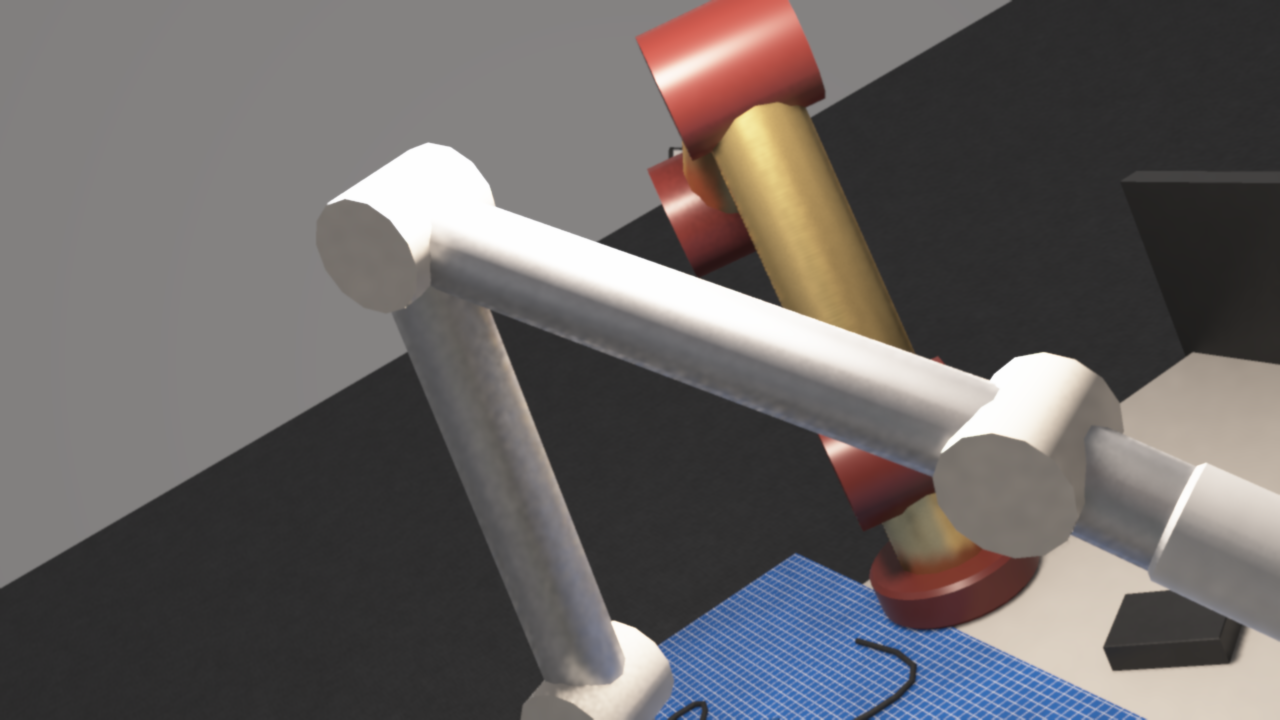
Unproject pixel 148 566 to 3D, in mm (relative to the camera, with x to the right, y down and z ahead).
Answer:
(-1399, 588, 4563)

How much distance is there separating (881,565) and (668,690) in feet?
1.086

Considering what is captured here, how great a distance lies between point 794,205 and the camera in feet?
3.827

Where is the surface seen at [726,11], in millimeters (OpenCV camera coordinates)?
(62, -249, 1147)

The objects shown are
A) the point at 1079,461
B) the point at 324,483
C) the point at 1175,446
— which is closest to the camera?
the point at 1079,461

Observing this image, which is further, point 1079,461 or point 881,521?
point 881,521

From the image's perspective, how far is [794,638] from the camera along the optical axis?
1315 millimetres

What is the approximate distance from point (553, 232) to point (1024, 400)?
25.8cm

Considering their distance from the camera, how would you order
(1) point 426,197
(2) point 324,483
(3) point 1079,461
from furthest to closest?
(2) point 324,483 > (1) point 426,197 > (3) point 1079,461

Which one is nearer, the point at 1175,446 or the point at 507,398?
the point at 507,398

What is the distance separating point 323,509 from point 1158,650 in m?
3.477

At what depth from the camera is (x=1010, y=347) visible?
10.685ft

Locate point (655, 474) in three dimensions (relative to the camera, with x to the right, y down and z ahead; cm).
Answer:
(3.4, 24.9, 348.6)

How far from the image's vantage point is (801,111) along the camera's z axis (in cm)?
117.3

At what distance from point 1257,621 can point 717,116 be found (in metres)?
0.576

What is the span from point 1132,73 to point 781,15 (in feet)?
12.554

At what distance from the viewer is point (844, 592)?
4.421 ft

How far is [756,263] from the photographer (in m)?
4.614

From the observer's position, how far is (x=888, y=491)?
1.199 meters

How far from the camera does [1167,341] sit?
2.961m

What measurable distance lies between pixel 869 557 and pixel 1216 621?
1.674 m

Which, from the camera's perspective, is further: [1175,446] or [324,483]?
[324,483]

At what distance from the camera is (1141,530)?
0.711 metres
